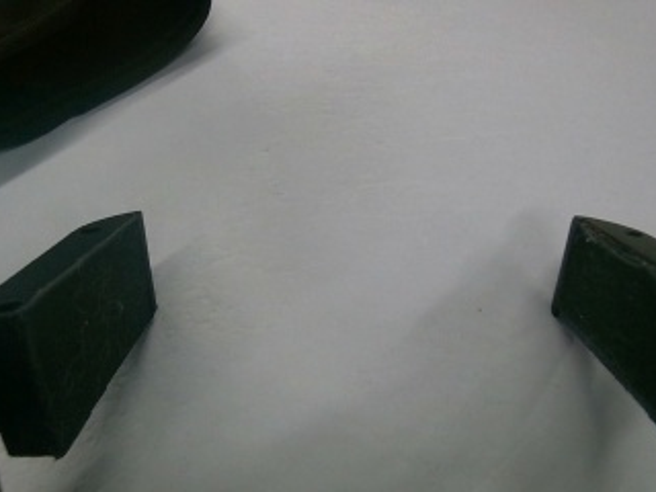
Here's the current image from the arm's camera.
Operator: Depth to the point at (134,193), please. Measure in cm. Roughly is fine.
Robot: It's about 11 centimeters away.
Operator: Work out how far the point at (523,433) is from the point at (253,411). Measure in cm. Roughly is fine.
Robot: 6 centimeters or so.
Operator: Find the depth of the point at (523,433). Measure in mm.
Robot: The depth is 90 millimeters.
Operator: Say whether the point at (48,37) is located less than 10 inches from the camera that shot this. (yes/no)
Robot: yes
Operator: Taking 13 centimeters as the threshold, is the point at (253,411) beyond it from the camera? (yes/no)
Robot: no
